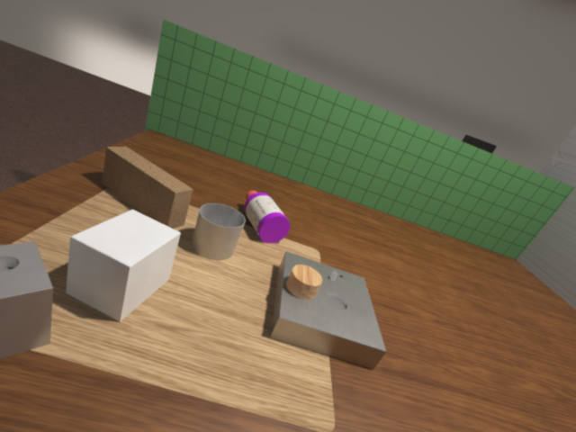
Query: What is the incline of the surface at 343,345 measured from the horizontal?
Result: 90°
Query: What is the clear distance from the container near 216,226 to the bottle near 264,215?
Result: 5.5 centimetres
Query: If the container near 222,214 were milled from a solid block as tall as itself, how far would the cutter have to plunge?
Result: 6.3 centimetres
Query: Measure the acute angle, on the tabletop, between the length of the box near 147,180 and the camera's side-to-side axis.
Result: 30°
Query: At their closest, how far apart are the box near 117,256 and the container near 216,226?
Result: 7.9 centimetres
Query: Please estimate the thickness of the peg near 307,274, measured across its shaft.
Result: 4.7 centimetres
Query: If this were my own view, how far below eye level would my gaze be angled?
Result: 24°
